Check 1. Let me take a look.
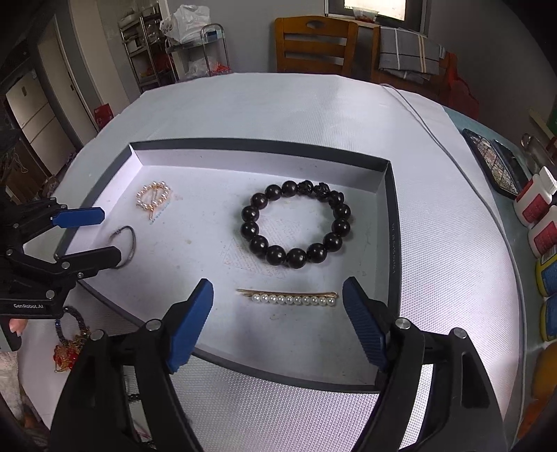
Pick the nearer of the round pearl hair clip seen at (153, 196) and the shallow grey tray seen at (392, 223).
the shallow grey tray
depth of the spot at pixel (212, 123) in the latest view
28.3 centimetres
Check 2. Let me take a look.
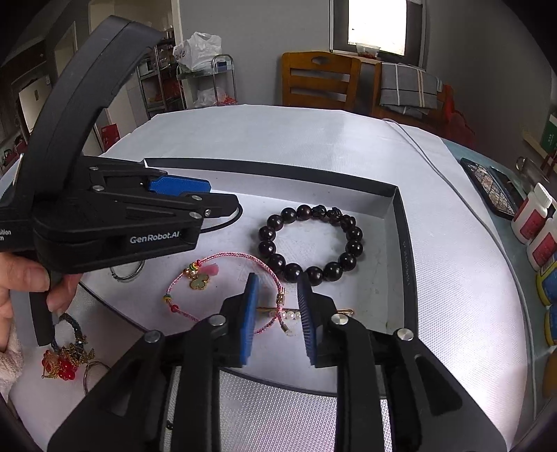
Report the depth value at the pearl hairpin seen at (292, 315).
13.8 centimetres
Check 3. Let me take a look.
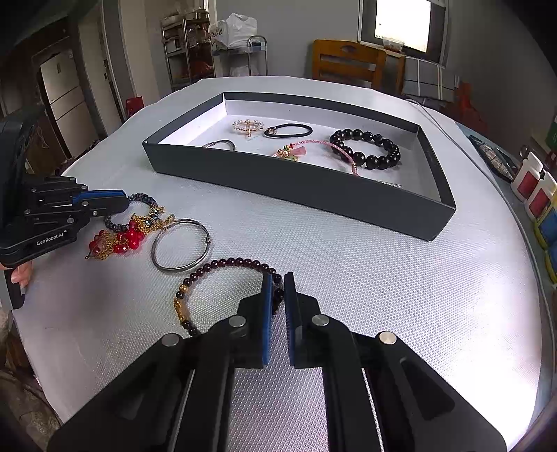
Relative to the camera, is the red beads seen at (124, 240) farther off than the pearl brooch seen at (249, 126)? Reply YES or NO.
NO
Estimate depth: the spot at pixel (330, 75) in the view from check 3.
97.1 centimetres
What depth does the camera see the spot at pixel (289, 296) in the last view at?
8.9 centimetres
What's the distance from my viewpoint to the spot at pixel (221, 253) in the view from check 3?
14.7 centimetres
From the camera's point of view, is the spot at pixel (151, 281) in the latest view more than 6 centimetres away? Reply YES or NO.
YES
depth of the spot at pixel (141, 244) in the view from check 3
15.2 centimetres
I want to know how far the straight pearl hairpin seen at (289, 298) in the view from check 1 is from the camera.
14.2 centimetres
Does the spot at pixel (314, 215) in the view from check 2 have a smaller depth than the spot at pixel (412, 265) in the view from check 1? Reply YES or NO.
NO
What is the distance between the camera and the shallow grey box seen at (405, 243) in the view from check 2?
13.4 centimetres
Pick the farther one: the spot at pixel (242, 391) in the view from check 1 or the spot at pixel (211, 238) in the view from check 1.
the spot at pixel (211, 238) in the view from check 1
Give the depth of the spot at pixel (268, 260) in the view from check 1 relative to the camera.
15.1 centimetres
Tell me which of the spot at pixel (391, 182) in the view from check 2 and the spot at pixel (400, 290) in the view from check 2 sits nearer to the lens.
the spot at pixel (400, 290) in the view from check 2
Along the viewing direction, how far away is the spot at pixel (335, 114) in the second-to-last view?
41.9 centimetres
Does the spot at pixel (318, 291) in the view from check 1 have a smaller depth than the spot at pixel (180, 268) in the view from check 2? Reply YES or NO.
YES
